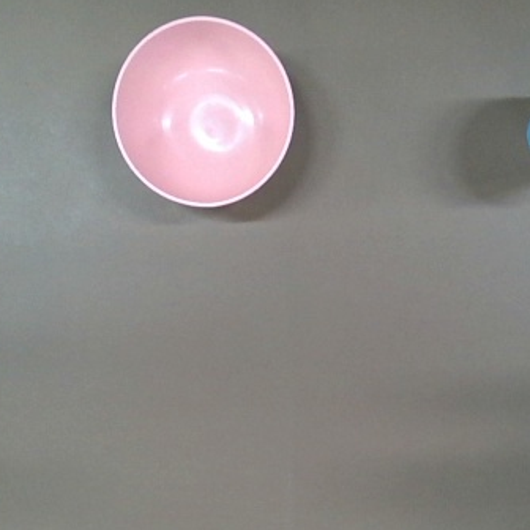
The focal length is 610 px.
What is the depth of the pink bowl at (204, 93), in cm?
43.9
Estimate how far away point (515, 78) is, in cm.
49.0
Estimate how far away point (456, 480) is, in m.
0.540
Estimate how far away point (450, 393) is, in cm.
52.9
